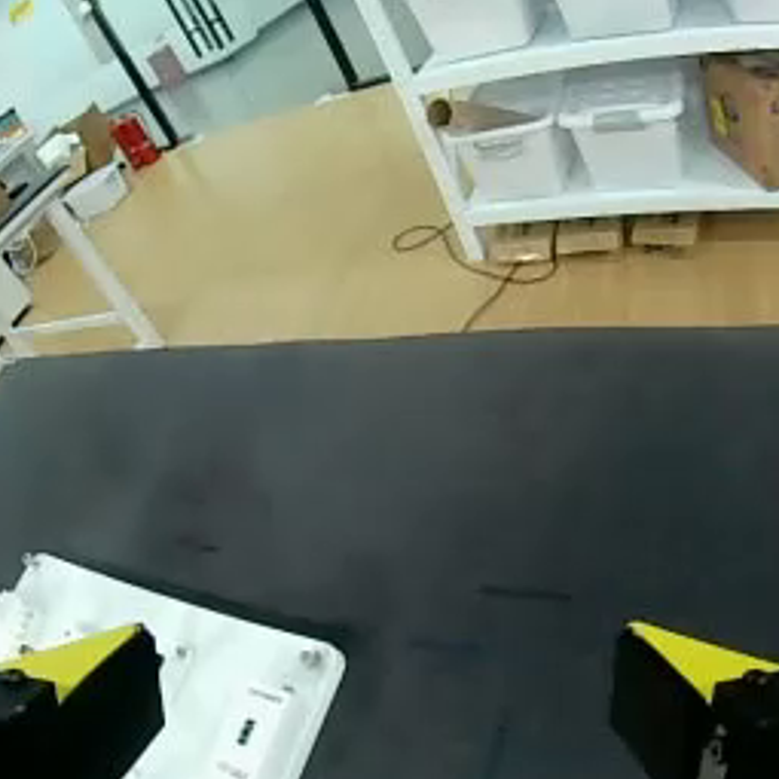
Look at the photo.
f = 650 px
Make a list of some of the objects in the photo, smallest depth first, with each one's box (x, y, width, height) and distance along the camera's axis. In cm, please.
- white storage bin: [559, 64, 125, 125], 132.0 cm
- cardboard box: [629, 214, 71, 37], 143.7 cm
- white storage bin: [443, 76, 131, 126], 148.5 cm
- cardboard box: [556, 217, 67, 40], 153.6 cm
- cardboard box: [58, 104, 58, 67], 315.6 cm

